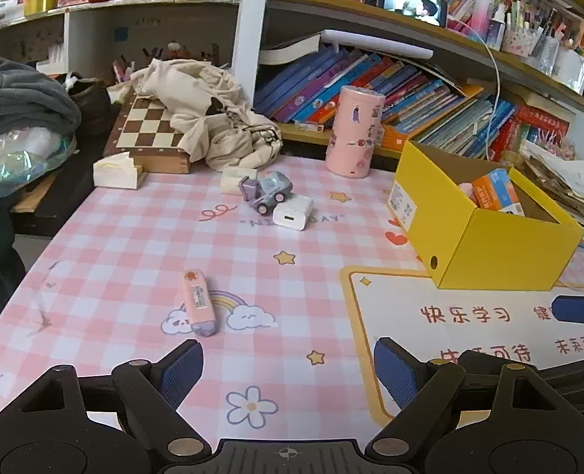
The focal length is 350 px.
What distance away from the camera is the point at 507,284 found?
1.388ft

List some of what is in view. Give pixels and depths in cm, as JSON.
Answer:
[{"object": "white charger block", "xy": [294, 213], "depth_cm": 46.2}, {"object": "yellow cardboard box", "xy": [500, 246], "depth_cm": 38.1}, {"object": "pink checked tablecloth", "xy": [125, 255], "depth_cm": 37.4}, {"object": "grey-purple toy car", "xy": [270, 188], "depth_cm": 46.7}, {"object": "printed sleeve", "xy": [200, 302], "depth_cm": 31.2}]

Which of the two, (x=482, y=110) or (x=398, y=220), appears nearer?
(x=398, y=220)

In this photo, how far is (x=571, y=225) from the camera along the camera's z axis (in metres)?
0.412

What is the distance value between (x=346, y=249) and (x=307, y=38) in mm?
440

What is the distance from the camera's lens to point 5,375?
213 millimetres

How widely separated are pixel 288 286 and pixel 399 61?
0.589 m

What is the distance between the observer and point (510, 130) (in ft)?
2.493

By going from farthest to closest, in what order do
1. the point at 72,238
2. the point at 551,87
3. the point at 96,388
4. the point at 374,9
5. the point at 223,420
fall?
the point at 551,87, the point at 374,9, the point at 72,238, the point at 223,420, the point at 96,388

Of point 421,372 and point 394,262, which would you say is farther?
point 394,262

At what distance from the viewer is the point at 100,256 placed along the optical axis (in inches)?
14.36

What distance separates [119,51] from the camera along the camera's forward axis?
0.798m

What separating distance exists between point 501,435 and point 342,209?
495mm

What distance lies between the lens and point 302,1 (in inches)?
22.85

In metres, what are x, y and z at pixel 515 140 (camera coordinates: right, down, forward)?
(0.589, -0.265, 0.767)

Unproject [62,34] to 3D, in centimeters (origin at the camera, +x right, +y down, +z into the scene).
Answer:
(-66.4, -60.9, 73.3)

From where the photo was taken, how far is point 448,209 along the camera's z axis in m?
0.399

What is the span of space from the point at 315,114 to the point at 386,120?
0.165 m
